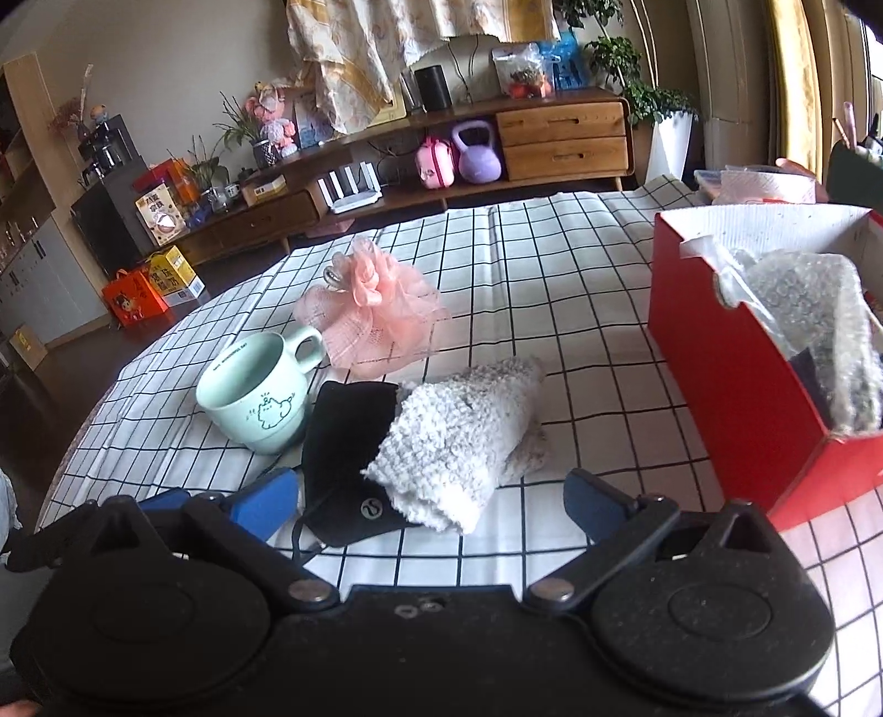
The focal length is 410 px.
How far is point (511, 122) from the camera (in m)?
1.332
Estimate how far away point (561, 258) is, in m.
0.427
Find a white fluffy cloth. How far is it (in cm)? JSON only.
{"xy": [464, 434], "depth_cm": 23.1}
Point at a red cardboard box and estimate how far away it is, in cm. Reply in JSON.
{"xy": [774, 454], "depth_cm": 14.4}
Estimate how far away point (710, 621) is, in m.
0.040
